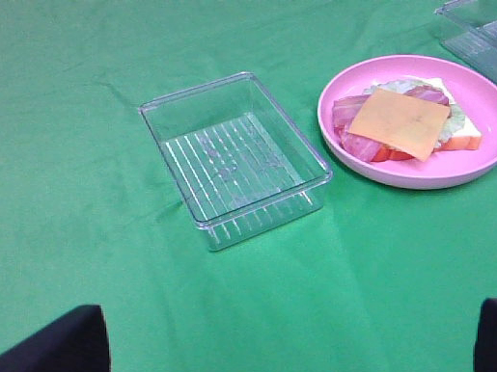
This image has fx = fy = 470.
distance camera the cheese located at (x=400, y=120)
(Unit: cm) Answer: 50.6cm
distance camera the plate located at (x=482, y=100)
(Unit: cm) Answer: 54.6cm
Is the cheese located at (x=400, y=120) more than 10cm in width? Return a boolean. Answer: False
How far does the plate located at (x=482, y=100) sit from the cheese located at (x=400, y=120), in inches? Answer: 4.4in
